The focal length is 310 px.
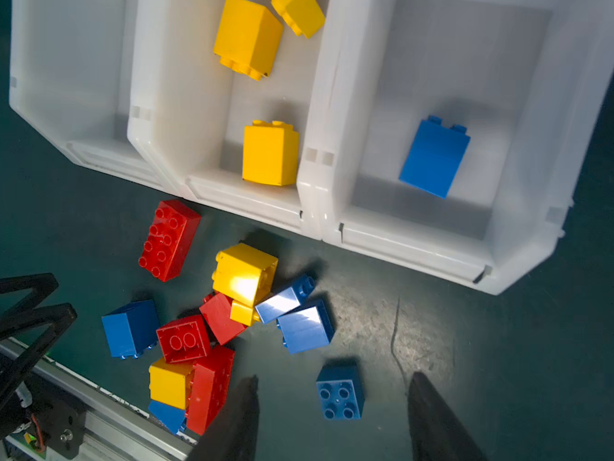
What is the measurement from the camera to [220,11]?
22.6 centimetres

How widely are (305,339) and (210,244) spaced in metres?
0.120

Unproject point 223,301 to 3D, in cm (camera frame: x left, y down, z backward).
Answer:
(7.2, 5.8, -27.8)

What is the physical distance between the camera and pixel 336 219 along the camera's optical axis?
197 mm

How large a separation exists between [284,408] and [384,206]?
199 mm

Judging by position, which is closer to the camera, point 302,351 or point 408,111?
point 408,111

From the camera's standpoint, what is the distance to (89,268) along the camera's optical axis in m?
0.348

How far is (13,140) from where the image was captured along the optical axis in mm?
355

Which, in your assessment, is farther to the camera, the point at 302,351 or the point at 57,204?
the point at 57,204

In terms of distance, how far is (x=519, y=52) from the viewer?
0.190m

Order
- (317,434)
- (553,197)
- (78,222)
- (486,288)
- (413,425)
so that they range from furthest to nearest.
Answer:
(78,222) → (317,434) → (486,288) → (553,197) → (413,425)

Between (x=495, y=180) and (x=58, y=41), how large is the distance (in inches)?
13.37

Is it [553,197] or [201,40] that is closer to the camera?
[553,197]

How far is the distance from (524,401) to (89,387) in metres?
0.445

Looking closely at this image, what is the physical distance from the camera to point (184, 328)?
29.3cm

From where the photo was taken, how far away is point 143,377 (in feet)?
1.139

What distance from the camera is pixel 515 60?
19.2cm

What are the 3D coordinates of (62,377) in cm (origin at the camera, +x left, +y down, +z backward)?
(28.7, 16.2, -38.9)

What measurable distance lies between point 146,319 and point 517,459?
34.0cm

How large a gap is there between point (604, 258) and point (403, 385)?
0.548 ft

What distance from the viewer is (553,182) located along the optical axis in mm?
135

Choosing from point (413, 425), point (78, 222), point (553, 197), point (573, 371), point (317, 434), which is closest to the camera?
point (413, 425)

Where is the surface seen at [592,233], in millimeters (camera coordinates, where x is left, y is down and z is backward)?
(-191, 2, -195)
